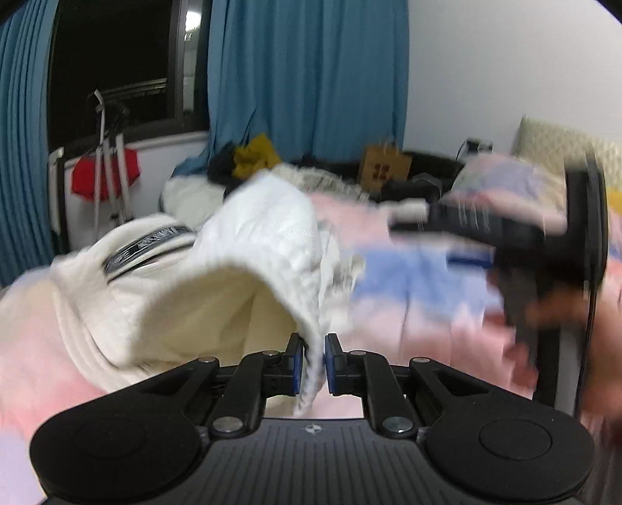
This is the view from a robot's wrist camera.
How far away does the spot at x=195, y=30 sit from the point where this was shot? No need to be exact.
~133 centimetres

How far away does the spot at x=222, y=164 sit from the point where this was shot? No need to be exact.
~134 centimetres

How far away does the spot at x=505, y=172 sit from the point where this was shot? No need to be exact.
~95 centimetres

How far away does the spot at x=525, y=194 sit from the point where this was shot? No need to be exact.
~84 centimetres

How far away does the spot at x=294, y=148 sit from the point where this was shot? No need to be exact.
~174 centimetres

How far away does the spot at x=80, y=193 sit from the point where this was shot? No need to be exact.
~117 centimetres

